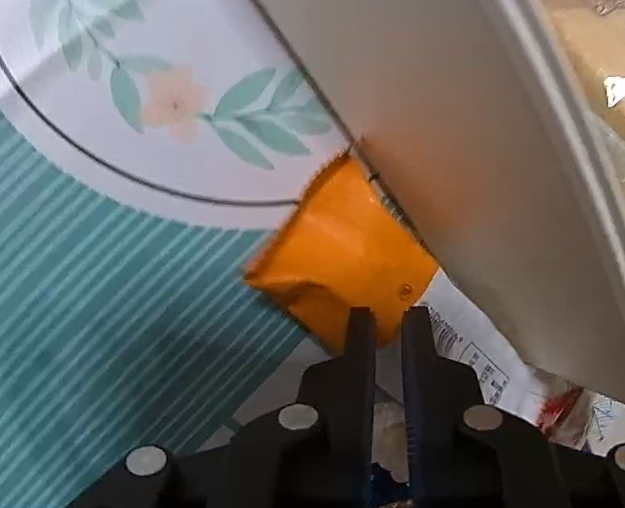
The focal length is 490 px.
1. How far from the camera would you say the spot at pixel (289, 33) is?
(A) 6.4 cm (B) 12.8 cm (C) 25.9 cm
(B)
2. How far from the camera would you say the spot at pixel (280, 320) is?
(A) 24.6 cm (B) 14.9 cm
(B)
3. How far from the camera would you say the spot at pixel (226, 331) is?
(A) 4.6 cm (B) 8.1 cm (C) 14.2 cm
(C)
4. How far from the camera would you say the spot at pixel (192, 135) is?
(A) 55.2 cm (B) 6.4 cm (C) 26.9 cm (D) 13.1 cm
(D)
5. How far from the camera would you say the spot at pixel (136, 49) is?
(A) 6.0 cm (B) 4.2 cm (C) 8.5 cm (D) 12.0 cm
(D)
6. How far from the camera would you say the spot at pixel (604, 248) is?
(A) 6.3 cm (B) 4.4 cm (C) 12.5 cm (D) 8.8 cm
(D)
